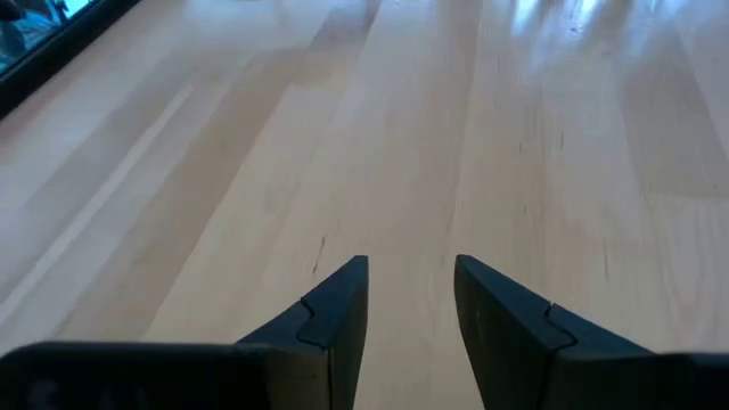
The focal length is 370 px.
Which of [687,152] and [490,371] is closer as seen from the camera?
[490,371]

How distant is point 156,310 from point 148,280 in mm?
21

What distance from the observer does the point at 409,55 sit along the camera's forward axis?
30.1 cm

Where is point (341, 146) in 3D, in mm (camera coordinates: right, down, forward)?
(-18, -42, 248)

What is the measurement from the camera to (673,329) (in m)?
0.16

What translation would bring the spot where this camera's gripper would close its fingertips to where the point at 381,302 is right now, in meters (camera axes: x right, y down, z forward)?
(-0.004, 0.027, 0.071)

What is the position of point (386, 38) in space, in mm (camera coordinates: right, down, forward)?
(16, -148, 320)

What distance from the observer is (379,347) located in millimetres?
168

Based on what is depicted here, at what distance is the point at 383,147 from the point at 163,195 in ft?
0.48

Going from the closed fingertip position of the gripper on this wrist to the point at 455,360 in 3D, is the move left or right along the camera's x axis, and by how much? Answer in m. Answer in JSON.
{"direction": "right", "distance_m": 0.028}

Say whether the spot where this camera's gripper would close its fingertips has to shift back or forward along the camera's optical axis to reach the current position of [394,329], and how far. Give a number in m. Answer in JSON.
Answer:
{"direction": "forward", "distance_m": 0.063}

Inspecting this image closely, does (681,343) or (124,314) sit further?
(124,314)

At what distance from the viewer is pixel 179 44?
1.164 feet

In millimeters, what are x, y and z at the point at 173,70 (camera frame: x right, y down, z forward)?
(-175, -125, 329)

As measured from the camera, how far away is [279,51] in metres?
0.33

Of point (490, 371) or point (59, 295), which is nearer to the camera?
point (490, 371)

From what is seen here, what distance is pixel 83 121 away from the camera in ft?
0.98

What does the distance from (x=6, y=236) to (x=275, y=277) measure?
189 mm

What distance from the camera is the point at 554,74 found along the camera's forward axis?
266 mm

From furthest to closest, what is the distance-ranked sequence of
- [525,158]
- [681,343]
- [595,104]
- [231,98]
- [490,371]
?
[231,98]
[595,104]
[525,158]
[681,343]
[490,371]

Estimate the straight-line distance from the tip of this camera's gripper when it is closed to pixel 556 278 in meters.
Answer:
0.11

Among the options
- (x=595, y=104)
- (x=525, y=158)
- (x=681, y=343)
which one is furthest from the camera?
(x=595, y=104)

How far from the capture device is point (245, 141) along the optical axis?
26.1cm

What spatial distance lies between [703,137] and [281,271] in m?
0.26

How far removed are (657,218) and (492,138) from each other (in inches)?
3.86

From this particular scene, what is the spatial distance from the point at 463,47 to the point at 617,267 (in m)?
0.20

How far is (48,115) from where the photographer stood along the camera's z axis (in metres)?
0.31
